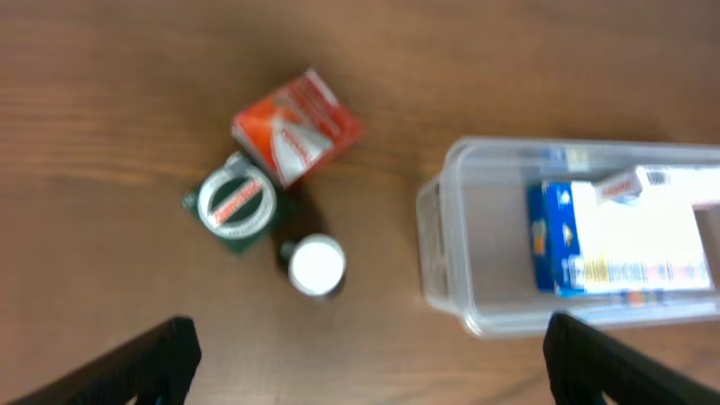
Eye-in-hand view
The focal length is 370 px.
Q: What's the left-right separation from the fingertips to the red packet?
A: left: 5.4 cm
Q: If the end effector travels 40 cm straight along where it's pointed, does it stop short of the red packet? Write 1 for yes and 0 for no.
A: 0
